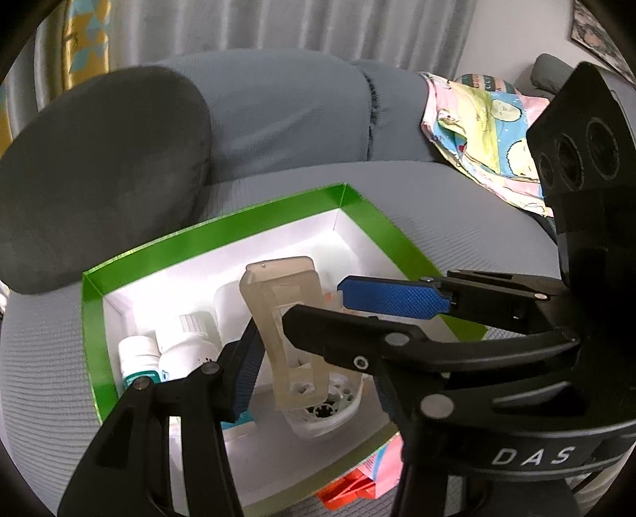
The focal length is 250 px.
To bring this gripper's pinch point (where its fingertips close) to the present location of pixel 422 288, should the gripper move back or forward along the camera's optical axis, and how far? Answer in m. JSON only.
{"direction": "back", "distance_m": 0.020}

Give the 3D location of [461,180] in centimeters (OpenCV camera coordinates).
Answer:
(35.3, -19.7, 51.1)

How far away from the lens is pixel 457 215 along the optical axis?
390 millimetres

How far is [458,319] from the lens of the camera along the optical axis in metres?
0.178

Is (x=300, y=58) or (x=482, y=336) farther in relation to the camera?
(x=300, y=58)

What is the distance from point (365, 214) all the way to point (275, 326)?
0.166 metres

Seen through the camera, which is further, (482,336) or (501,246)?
(501,246)

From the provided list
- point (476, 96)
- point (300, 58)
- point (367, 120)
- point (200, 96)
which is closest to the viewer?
point (200, 96)

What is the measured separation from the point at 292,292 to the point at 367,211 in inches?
5.98

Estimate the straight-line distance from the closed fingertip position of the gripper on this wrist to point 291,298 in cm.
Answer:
3.2

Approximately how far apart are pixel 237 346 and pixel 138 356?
11.8 cm

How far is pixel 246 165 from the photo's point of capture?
0.387 metres

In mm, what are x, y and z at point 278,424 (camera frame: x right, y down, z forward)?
(-31, 126, 154)

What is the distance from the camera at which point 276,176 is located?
1.227 feet

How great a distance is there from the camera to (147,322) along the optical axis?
18.1cm

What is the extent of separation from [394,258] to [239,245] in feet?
0.478

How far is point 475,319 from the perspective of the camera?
3.97 inches

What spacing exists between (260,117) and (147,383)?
1.324 feet

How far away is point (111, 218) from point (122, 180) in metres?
0.039

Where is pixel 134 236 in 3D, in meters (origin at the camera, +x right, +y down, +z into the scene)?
(-0.177, -0.022, 0.183)

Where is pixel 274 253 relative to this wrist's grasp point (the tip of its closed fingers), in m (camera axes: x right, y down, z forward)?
(-0.045, -0.042, 0.114)

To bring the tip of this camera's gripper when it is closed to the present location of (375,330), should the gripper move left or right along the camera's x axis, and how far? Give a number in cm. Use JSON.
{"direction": "right", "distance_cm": 1.7}

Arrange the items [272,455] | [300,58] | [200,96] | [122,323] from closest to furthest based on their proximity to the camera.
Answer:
[272,455], [122,323], [200,96], [300,58]

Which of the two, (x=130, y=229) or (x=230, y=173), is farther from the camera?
(x=230, y=173)

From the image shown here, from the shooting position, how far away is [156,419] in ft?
0.168

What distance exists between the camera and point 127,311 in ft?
0.570

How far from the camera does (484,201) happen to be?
1.558ft
